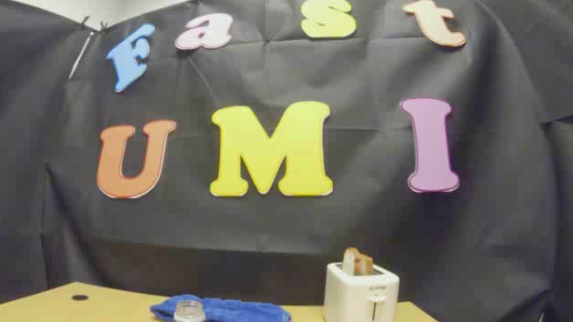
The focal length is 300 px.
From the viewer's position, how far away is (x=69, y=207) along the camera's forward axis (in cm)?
82.7

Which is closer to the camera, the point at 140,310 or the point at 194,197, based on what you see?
the point at 140,310

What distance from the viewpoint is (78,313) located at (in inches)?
18.97

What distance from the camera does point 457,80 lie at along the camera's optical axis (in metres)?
0.766

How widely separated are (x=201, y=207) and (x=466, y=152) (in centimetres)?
78.4

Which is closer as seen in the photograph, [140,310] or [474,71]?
[140,310]

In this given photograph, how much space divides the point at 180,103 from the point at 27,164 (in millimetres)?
675

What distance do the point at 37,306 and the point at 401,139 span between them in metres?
1.133

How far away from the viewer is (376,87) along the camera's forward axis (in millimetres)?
817

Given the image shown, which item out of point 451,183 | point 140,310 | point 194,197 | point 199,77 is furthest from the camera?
point 199,77

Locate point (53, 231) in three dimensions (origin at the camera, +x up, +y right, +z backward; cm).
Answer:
(-26.1, -89.4, -81.5)

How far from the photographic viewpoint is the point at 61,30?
979mm

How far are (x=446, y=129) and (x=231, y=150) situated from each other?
2.044ft

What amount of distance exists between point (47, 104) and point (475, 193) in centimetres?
159.3

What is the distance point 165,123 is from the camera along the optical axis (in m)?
0.897

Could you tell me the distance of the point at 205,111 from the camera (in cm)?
88.5

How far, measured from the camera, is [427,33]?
0.837 meters

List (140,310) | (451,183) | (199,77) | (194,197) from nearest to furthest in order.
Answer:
(140,310) → (451,183) → (194,197) → (199,77)

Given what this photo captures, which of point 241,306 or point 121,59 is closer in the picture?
point 241,306

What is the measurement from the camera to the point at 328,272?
2.091ft

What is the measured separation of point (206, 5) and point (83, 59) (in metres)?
0.656

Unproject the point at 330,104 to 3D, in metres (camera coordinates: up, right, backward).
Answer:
(0.190, 0.129, -0.825)

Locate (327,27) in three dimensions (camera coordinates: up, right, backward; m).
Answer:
(0.541, 0.154, -0.920)
